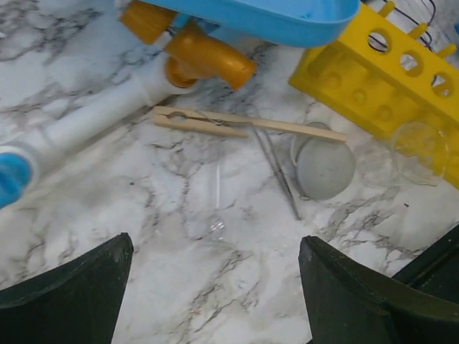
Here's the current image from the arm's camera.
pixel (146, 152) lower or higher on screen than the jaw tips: higher
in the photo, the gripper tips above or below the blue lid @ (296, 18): below
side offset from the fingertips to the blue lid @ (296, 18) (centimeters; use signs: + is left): -3.9
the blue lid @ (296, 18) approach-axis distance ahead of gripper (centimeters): 9.7
